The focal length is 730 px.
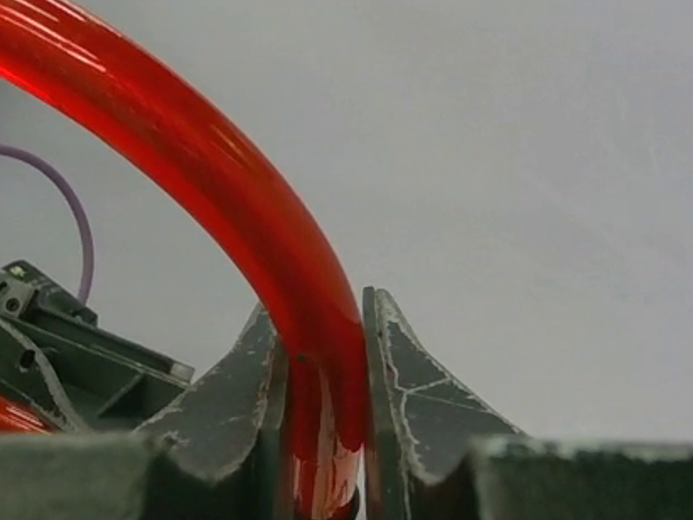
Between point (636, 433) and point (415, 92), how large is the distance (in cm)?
44.3

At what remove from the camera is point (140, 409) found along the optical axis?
0.293 meters

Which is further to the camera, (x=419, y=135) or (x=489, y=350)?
(x=489, y=350)

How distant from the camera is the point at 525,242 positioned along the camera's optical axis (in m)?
0.714

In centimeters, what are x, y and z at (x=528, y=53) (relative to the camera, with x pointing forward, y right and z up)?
(64.6, 16.3, 18.6)

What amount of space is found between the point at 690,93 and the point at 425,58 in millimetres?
245

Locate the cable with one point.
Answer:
(51, 32)

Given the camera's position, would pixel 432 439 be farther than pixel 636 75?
No

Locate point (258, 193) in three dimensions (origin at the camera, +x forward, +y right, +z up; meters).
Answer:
(0.097, -0.012, 0.009)

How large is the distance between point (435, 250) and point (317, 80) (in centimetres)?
20.1

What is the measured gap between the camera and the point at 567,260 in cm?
72.1

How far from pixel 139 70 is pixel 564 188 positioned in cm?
64.9

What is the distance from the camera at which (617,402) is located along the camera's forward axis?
783mm

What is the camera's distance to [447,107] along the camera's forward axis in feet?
2.180

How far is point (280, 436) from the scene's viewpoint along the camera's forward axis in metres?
0.078

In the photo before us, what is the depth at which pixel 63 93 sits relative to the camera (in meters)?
0.088

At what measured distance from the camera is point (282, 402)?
3.50 inches

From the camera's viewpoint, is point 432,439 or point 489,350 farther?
point 489,350
